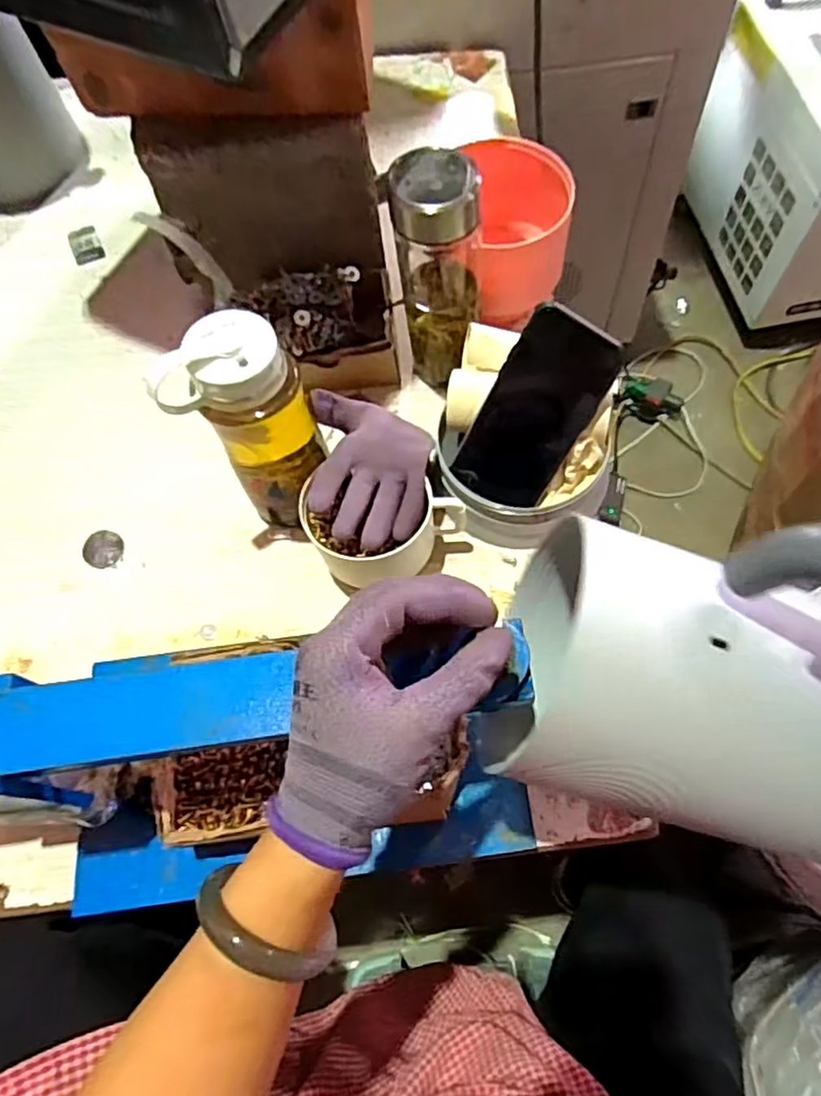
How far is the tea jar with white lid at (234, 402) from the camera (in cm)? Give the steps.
Opposite edges: (154, 367), (300, 525)
Actual span ≈ 17.6 cm
Span in pixels = √((300 - 154)² + (525 - 367)²) = 215 px
Focal length ≈ 630 px
Distance = focal length · actual span / span in pixels = 630 · 17.6 / 215 = 51.6 cm
